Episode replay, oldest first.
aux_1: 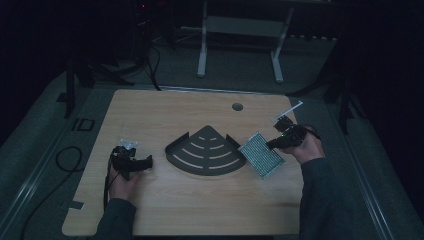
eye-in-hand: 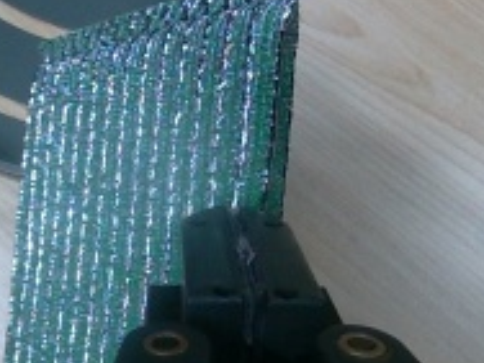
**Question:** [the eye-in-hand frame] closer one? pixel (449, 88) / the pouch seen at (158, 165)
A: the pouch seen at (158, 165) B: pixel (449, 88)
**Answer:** A

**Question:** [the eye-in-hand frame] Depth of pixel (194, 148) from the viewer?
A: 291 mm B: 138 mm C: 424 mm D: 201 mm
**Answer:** B

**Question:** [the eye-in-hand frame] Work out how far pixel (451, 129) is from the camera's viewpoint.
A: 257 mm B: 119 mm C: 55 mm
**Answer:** A

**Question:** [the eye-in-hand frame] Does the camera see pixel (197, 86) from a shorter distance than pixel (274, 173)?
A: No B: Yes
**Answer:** A

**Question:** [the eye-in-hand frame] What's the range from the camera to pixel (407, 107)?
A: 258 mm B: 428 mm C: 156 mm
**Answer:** A

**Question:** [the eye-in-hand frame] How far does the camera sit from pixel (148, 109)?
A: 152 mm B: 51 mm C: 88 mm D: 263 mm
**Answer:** A

